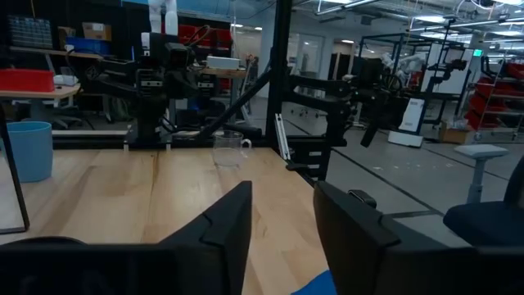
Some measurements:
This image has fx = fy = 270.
which direction should the robot hand go, and how much, to face the blue cloth at x=322, y=279 straight on
Reply in plain English.
In the wrist camera view, aligning the jaws with the blue cloth at x=322, y=279 takes a move of 0.065 metres to the right and 0.216 metres down.
How far ahead of the fingertips, along the gripper's axis, is the blue cloth at x=322, y=279? Reply in plain English.
Along the gripper's pointing direction, the blue cloth at x=322, y=279 lies ahead of the fingertips by 0.164 metres.
